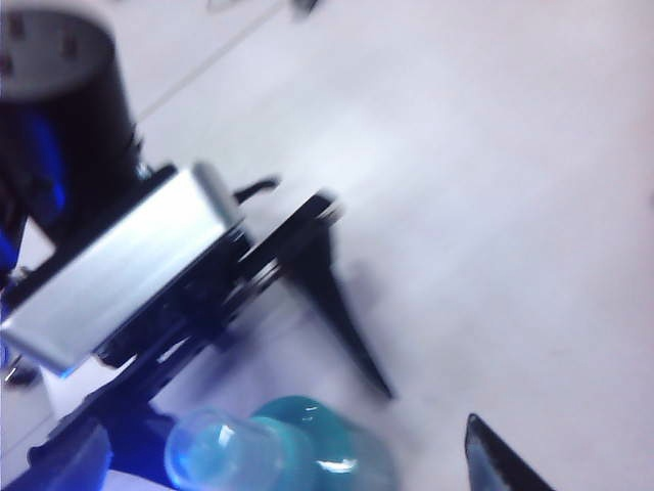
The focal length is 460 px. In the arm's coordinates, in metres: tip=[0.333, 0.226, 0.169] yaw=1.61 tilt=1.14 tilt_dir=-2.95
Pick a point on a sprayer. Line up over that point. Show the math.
Sprayer: pixel (332, 450)
Where the gripper would land: (409, 489)
Offset right in the image ≈ -0.012 m
Offset up in the image ≈ 0.004 m
Image right, in the arm's axes = (cos(yaw), sin(yaw)) = (cos(1.61), sin(1.61)) = (-0.039, 0.999)
Image up, in the arm's axes = (-sin(yaw), cos(yaw)) = (-0.999, -0.039)
Move = offset right × image right + offset up × image up = -0.012 × (-0.039, 0.999) + 0.004 × (-0.999, -0.039) = (-0.004, -0.012) m
Goal = tip + move = (0.333, 0.226) + (-0.004, -0.012) = (0.329, 0.214) m
Distance to move = √((-0.004)² + (-0.012)²) = 0.013 m
Already lined up (within 0.02 m)? 0.013 < 0.02, so yes
